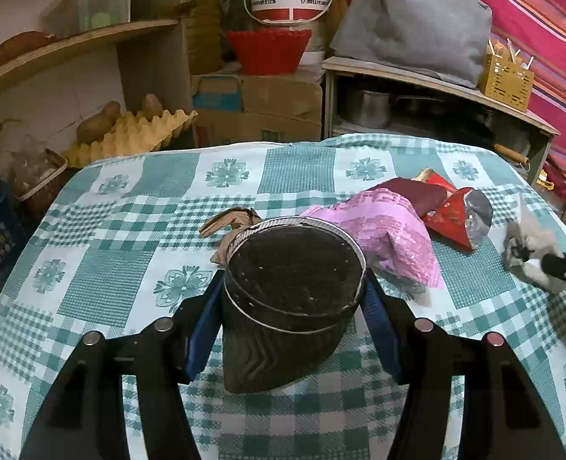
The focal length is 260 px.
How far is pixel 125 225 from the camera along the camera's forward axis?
0.754ft

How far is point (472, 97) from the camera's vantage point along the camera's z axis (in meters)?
0.477

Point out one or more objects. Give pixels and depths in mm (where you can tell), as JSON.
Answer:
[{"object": "striped pink cloth", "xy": [554, 24]}, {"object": "red basket", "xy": [267, 49], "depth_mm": 542}, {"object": "green-and-white checked cloth", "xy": [93, 236], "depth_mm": 217}]

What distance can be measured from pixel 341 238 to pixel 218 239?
0.133 m

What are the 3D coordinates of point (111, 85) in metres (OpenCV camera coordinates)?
(-0.526, -0.419, 0.572)

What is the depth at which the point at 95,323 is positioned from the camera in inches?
5.98

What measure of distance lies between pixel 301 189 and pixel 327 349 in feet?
0.624

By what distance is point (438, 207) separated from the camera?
18.1 cm

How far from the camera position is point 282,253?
0.107m

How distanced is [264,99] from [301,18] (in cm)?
36.5

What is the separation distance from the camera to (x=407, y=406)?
48 millimetres

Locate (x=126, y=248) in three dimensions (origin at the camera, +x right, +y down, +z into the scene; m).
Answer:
(-0.144, 0.019, 0.209)

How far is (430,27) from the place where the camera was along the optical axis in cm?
46.8

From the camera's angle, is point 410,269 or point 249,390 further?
point 410,269

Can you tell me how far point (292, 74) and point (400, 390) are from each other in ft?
2.227

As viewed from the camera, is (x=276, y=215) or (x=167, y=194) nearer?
(x=276, y=215)

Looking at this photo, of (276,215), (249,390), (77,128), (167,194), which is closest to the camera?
(249,390)

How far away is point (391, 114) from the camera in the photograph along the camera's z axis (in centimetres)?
73.3
